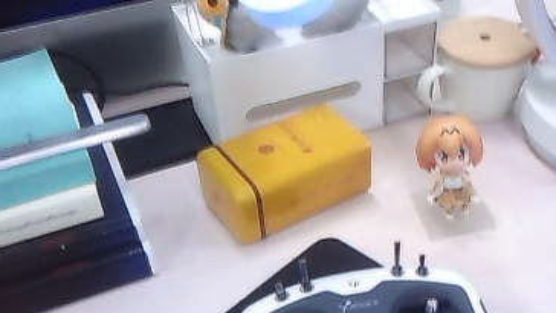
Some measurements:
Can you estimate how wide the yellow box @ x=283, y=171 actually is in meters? 0.091m wide.
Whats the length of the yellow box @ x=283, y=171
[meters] Estimated 0.151m.
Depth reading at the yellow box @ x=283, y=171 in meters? 0.584m or so.
